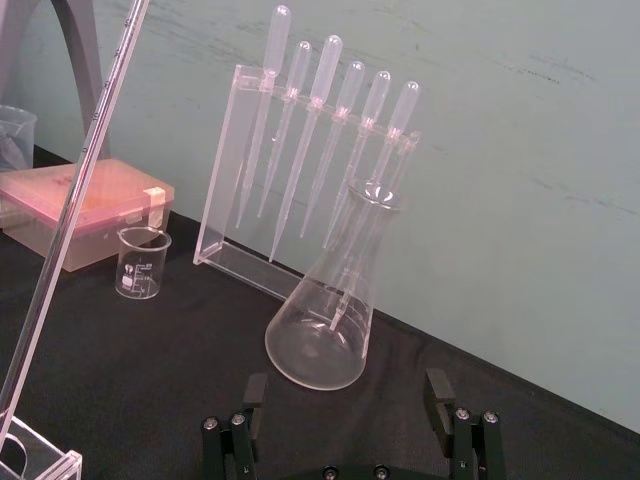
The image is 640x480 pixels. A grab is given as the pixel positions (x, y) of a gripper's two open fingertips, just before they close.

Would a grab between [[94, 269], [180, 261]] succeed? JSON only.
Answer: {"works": true}

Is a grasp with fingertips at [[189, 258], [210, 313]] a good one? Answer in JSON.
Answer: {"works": false, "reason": "misses"}

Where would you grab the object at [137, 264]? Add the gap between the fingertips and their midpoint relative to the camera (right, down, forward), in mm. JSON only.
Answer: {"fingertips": [[100, 263], [179, 270]], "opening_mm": 61, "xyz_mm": [-152, 17, 327]}

